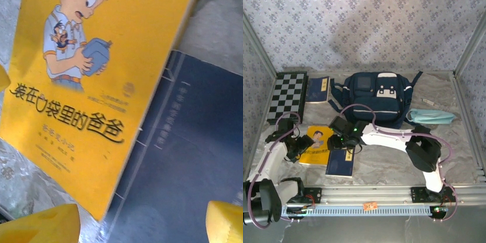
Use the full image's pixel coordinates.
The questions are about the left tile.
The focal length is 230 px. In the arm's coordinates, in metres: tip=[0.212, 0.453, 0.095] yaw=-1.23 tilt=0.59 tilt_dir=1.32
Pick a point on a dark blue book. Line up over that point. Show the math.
Dark blue book: at (210, 163)
Going straight down, the gripper lands at: (193, 167)
Gap right in the picture ≈ 0.011 m
Gap up in the picture ≈ 0.004 m
Picture right, in the arm's axes = (cos(yaw), sin(yaw)) = (cos(-1.23), sin(-1.23)) = (0.334, -0.942)
Picture up, in the arm's axes = (-sin(yaw), cos(yaw)) = (0.942, 0.334)
Move = gap right × picture right + gap up × picture up = 0.011 × (0.334, -0.942) + 0.004 × (0.942, 0.334) = (0.007, -0.009) m
New position = tip + move = (0.212, 0.453) + (0.007, -0.009) = (0.219, 0.444) m
Distance to move = √(0.007² + (-0.009)²) = 0.011 m
Lined up before moving (within 0.02 m)? 0.011 < 0.02, so yes
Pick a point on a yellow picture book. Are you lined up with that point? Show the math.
Yellow picture book: at (94, 63)
Going straight down, the gripper lands at: (193, 167)
Gap right in the picture ≈ -0.070 m
Gap up in the picture ≈ 0.072 m
Picture right, in the arm's axes = (cos(yaw), sin(yaw)) = (cos(-1.23), sin(-1.23)) = (0.334, -0.942)
Picture up, in the arm's axes = (-sin(yaw), cos(yaw)) = (0.942, 0.334)
Move = gap right × picture right + gap up × picture up = -0.070 × (0.334, -0.942) + 0.072 × (0.942, 0.334) = (0.044, 0.090) m
New position = tip + move = (0.212, 0.453) + (0.044, 0.090) = (0.256, 0.543) m
Distance to move = √(0.044² + 0.090²) = 0.100 m
Lined up (within 0.02 m)? 0.100 ≥ 0.02, so no
